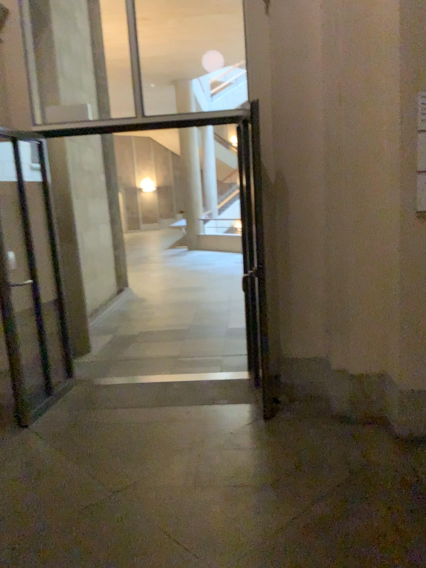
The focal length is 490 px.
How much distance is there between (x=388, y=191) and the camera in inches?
112

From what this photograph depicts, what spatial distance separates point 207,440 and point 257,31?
9.78ft

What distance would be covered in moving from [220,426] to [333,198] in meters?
1.69

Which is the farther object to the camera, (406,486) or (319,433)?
(319,433)

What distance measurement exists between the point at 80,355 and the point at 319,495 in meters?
3.09

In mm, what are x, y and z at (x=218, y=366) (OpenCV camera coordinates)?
(51, 755, 4499)

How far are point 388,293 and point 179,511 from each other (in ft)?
5.58

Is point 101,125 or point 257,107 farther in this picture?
point 101,125

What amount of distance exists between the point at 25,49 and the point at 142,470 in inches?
131

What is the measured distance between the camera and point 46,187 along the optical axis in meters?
4.11

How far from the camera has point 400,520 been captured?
7.52ft

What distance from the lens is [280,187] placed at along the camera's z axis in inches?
138

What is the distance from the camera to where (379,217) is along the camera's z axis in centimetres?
293

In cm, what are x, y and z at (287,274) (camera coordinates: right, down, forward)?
(53, -7, 354)

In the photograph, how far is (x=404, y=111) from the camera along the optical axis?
2683 mm

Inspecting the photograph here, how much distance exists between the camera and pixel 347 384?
3402 mm

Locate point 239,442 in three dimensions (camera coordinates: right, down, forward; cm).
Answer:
(17, 100, 311)

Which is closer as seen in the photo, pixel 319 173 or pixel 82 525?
pixel 82 525

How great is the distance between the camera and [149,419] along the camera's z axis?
352cm

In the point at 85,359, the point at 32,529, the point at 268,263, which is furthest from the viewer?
the point at 85,359

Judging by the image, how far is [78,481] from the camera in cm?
280

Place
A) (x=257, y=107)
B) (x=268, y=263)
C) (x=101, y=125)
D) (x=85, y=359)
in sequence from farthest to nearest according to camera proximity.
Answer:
(x=85, y=359) → (x=101, y=125) → (x=268, y=263) → (x=257, y=107)

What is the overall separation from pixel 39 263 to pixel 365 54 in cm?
284
